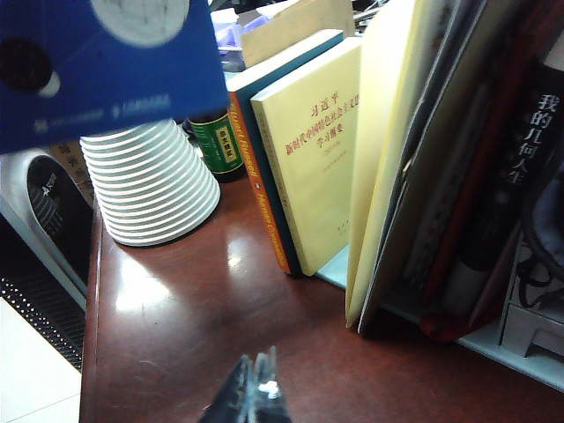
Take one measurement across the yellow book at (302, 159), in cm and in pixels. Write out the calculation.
Actual size: about 19.5 cm
Edges: (298, 257), (306, 63)
Apparent size = sqrt((306 - 298)^2 + (257 - 63)^2) = 194 px
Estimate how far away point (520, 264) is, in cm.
26.9
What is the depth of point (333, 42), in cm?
36.1
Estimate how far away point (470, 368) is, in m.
0.336
